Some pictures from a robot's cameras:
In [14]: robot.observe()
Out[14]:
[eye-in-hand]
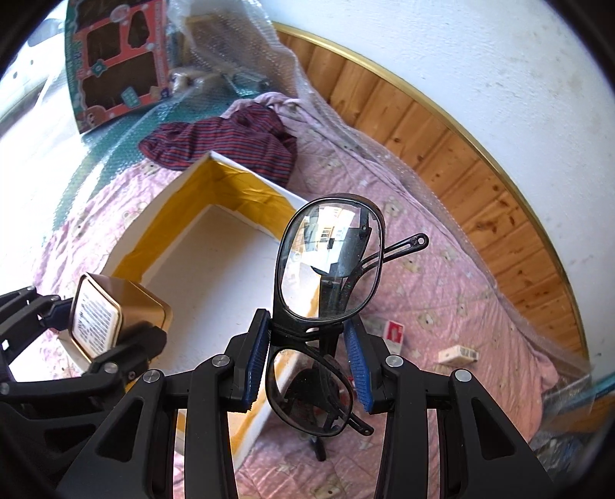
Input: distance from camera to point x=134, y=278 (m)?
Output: 0.261
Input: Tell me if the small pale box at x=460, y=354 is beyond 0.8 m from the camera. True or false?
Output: False
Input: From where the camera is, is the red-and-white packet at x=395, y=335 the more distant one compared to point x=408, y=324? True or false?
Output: False
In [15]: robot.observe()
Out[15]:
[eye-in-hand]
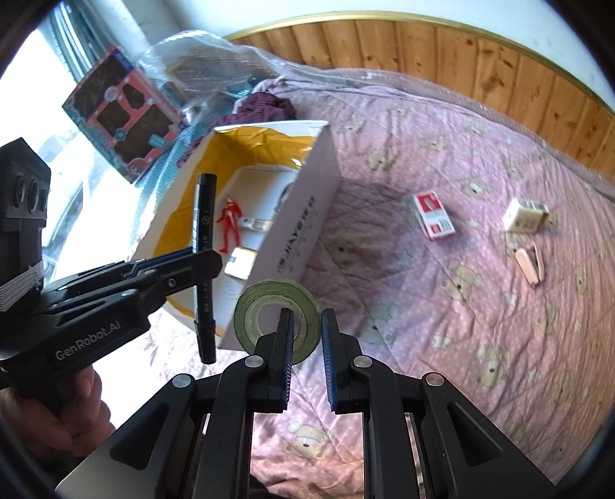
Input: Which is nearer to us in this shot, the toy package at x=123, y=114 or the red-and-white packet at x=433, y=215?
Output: red-and-white packet
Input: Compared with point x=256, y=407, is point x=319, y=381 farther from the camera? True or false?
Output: True
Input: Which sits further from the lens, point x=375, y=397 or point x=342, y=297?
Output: point x=342, y=297
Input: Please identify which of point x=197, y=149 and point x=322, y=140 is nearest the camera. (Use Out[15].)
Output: point x=322, y=140
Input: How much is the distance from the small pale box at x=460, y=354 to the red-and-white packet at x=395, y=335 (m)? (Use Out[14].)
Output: 0.155
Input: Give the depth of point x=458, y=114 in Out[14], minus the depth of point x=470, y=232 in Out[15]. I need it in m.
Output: 0.058
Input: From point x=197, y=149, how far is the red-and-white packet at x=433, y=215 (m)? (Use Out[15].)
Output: 0.394
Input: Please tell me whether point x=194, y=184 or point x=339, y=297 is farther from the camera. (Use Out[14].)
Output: point x=194, y=184
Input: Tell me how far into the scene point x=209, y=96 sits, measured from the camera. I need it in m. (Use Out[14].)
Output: 0.501
